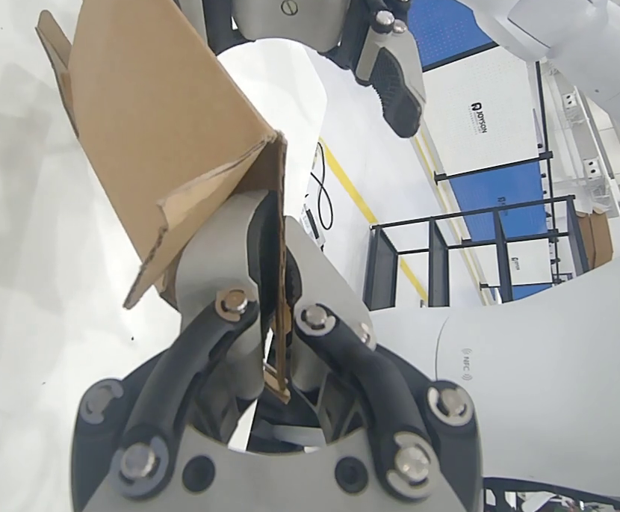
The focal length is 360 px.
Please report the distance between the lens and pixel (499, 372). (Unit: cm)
43.2 centimeters
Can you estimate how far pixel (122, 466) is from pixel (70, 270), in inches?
9.2 inches
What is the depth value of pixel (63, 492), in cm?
22.5 centimeters
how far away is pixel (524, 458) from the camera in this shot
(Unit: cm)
41.6 centimeters
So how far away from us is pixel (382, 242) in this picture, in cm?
234.8 centimeters
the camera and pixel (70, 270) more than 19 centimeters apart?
yes
